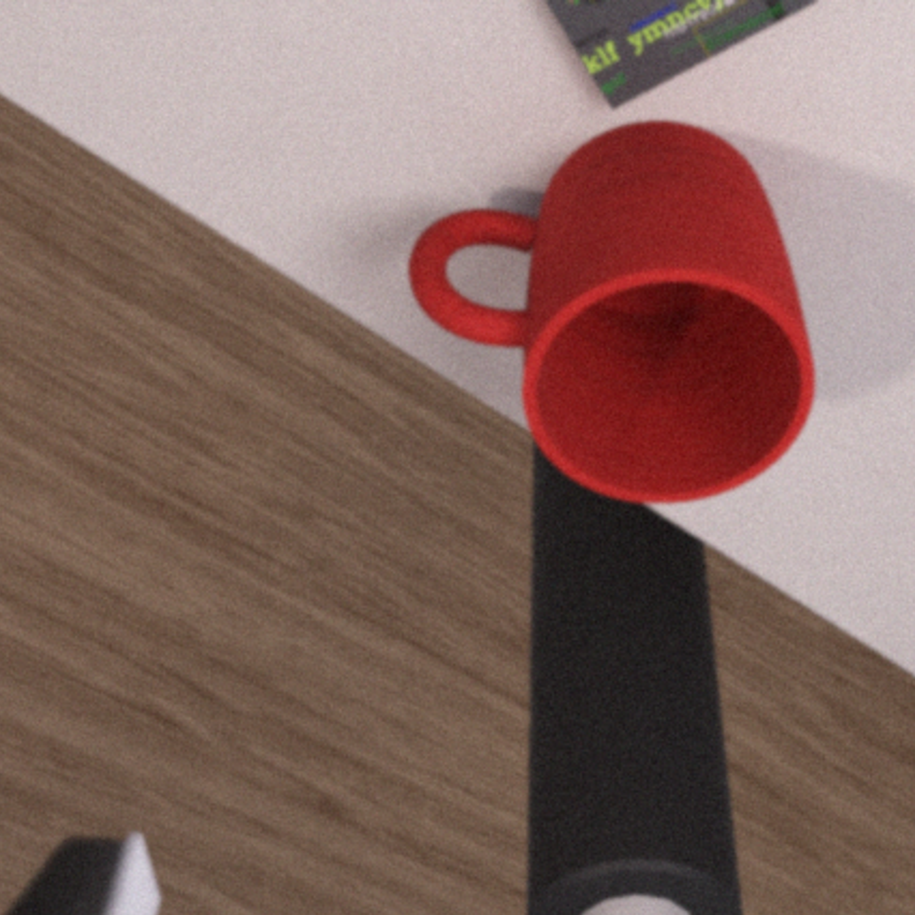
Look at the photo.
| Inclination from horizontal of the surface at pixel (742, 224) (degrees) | 89° |
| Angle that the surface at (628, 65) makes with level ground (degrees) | 0° |
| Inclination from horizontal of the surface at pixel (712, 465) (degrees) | 90° |
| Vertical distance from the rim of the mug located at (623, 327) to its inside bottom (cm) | 8 cm |
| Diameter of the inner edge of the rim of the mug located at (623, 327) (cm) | 7 cm |
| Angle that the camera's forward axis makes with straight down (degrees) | 40° |
